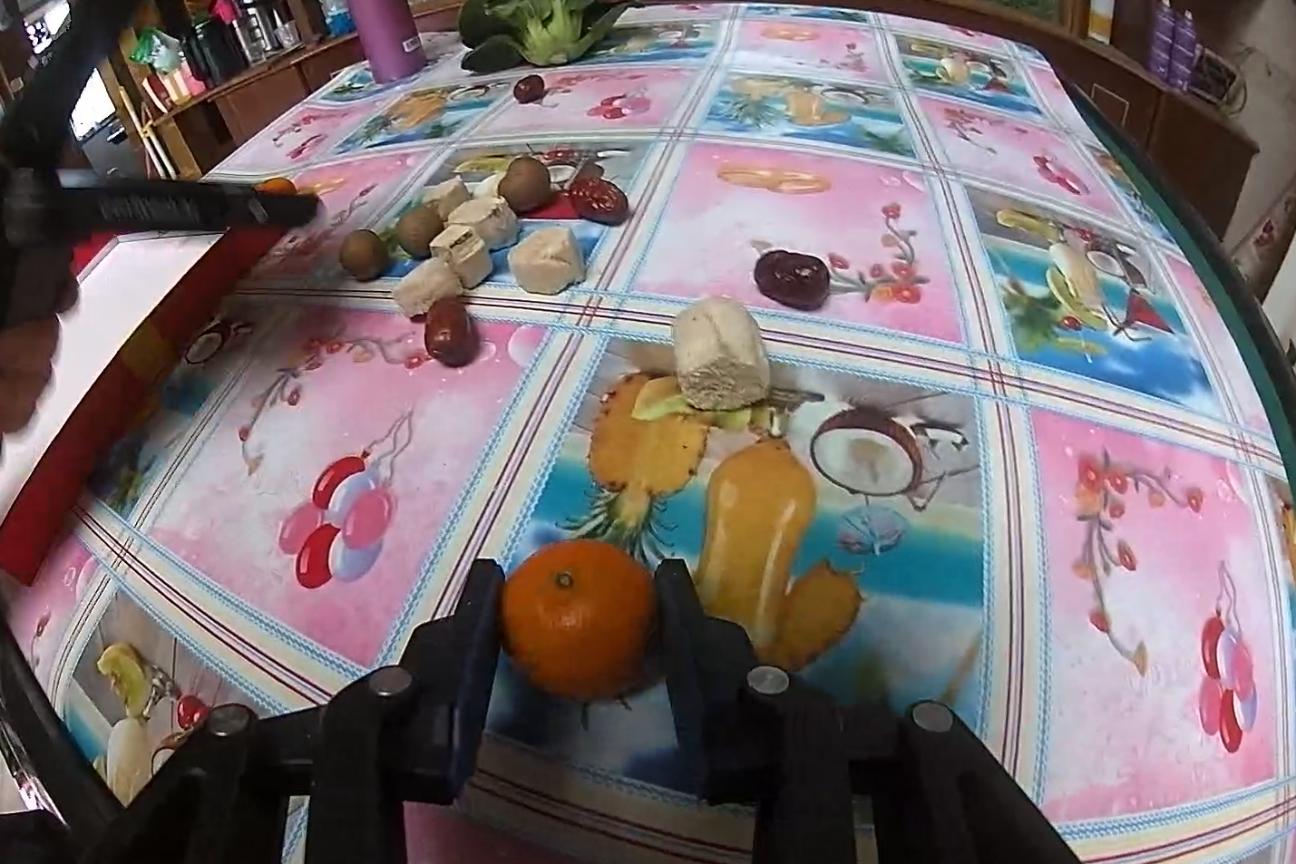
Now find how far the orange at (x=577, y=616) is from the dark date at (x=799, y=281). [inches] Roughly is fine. Approx. 5 in.
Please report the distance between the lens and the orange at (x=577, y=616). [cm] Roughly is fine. Approx. 9 cm.
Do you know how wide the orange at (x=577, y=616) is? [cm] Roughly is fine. Approx. 3 cm.
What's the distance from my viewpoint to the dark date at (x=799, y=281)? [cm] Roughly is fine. Approx. 17 cm.
